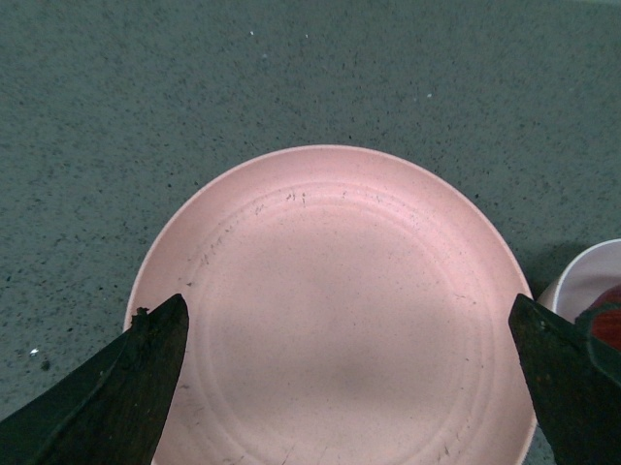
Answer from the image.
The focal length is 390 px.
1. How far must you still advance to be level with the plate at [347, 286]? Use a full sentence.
The approach depth from the fingertips to the plate at [347, 286] is about 11.5 centimetres.
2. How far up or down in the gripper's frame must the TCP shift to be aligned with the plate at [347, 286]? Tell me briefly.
The gripper should go 8.0 centimetres down.
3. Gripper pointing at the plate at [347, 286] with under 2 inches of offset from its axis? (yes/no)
No
